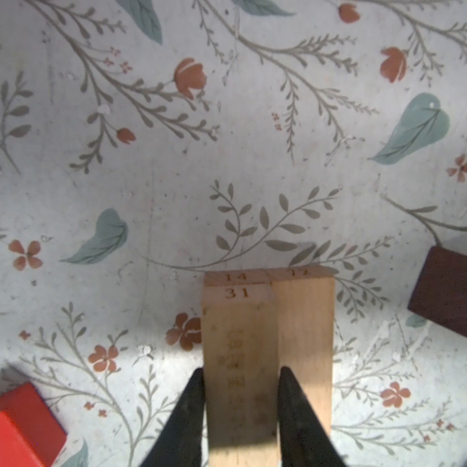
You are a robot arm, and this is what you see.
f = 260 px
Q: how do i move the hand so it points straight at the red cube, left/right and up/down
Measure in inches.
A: Move 3.5 inches left and 0.6 inches down to align with the red cube.
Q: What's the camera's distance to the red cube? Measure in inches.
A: 3.8 inches.
